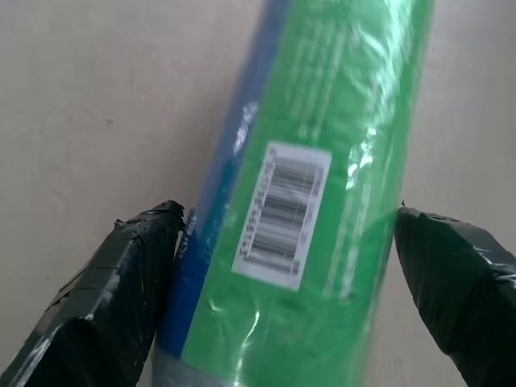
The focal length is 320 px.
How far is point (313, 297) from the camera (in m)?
0.07
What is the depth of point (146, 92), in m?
0.13
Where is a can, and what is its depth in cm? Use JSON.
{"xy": [307, 186], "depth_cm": 6.9}
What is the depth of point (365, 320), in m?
0.07
